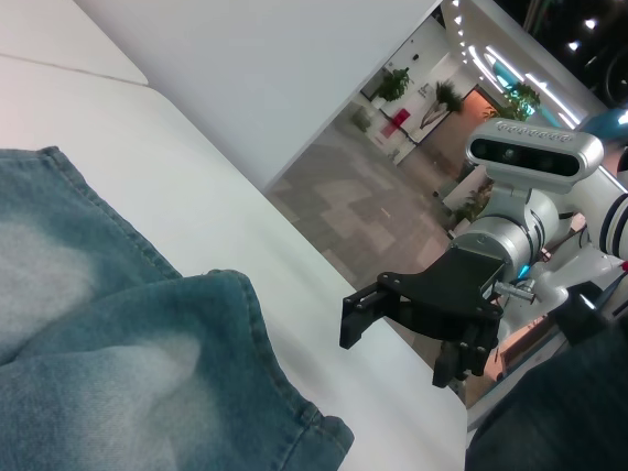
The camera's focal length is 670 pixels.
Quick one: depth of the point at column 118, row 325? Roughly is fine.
About 0.4 m from the camera.

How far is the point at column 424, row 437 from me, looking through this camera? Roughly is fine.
About 0.6 m.

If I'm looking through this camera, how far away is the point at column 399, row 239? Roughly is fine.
The depth is 4.8 m.

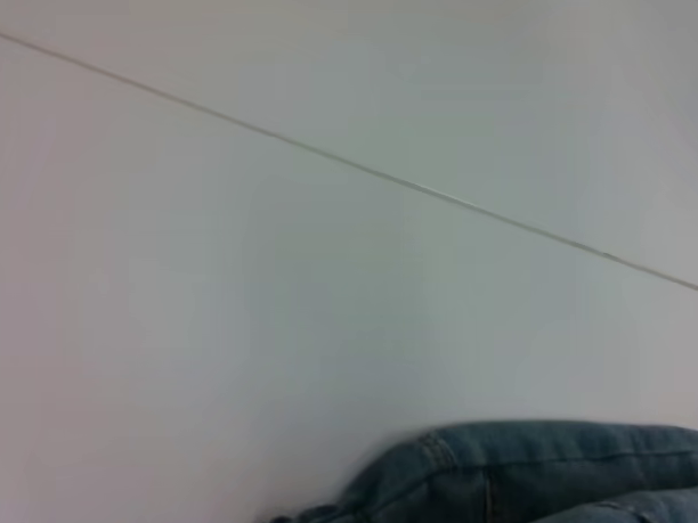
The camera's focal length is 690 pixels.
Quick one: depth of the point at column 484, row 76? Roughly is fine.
About 0.5 m from the camera.

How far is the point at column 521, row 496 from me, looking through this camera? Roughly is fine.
About 0.3 m.

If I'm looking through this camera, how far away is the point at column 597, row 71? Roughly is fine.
The depth is 0.6 m.

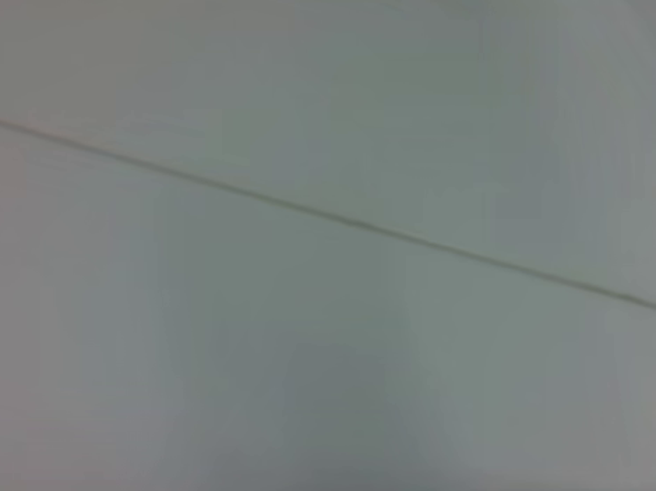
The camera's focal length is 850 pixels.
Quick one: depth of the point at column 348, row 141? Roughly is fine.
About 0.4 m from the camera.

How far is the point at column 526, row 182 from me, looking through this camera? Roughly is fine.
About 0.5 m.

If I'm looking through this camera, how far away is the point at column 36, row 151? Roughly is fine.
The depth is 0.3 m.

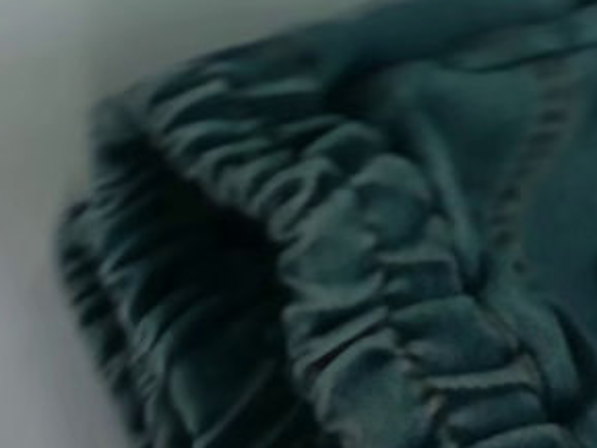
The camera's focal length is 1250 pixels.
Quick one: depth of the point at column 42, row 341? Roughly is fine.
About 0.2 m from the camera.

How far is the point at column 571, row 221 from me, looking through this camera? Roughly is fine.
About 0.3 m.

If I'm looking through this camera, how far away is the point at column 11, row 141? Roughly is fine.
The depth is 0.2 m.

